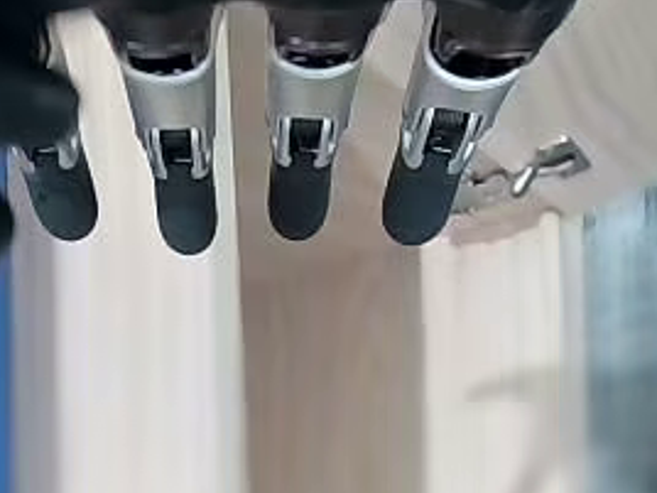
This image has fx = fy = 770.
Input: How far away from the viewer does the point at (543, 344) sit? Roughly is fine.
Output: Depth: 0.64 metres.
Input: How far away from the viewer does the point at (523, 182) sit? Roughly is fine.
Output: Depth: 0.56 metres.
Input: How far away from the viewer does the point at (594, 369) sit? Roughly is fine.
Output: Depth: 0.65 metres.
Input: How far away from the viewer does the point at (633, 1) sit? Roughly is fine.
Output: Depth: 0.40 metres.
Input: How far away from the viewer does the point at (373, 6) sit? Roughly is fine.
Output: Depth: 0.09 metres.
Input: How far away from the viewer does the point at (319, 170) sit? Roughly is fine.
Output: Depth: 0.18 metres.
